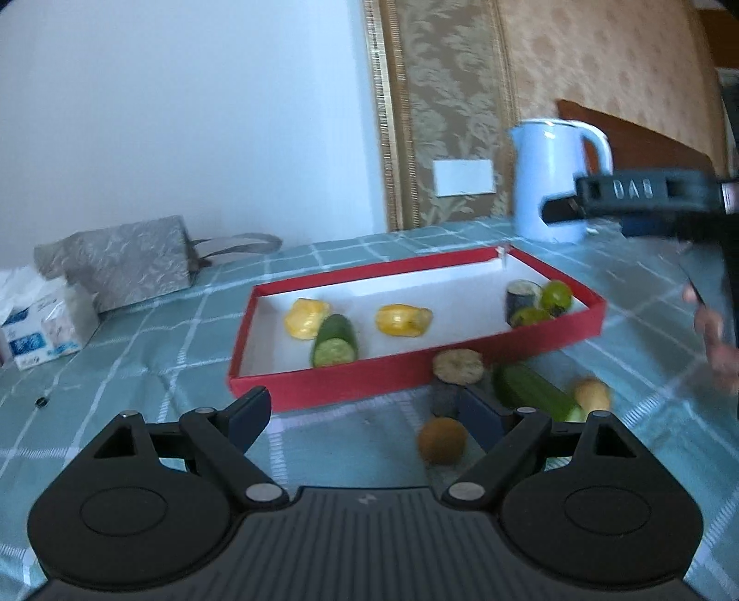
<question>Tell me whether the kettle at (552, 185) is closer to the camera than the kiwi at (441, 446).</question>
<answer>No.</answer>
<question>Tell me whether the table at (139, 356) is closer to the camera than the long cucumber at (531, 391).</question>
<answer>No.</answer>
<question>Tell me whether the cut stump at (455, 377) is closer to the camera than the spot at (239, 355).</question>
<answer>Yes.</answer>
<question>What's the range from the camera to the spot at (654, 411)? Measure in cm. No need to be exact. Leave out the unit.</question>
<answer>17</answer>
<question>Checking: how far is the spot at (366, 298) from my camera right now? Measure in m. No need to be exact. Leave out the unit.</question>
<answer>0.39</answer>
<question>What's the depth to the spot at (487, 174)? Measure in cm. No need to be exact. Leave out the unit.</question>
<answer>81</answer>
